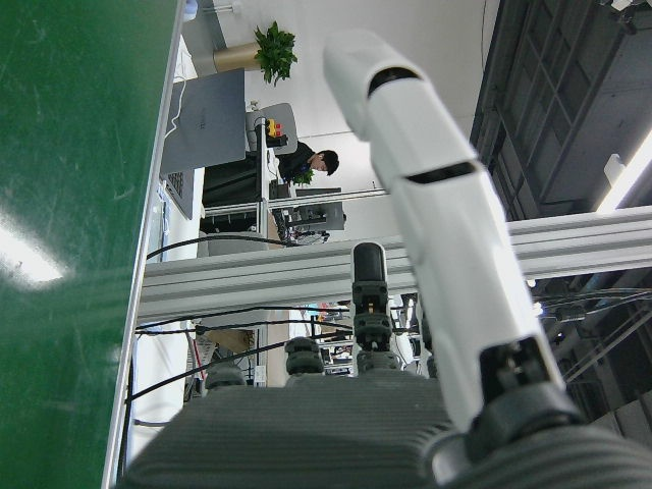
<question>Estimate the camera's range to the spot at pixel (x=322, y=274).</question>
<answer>~20.2 inches</answer>
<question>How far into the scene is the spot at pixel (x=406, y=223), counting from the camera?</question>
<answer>~4.1 inches</answer>
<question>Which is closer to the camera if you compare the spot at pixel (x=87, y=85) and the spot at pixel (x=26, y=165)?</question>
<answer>the spot at pixel (x=26, y=165)</answer>
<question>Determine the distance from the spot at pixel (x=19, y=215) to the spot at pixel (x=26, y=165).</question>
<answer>~1.2 inches</answer>
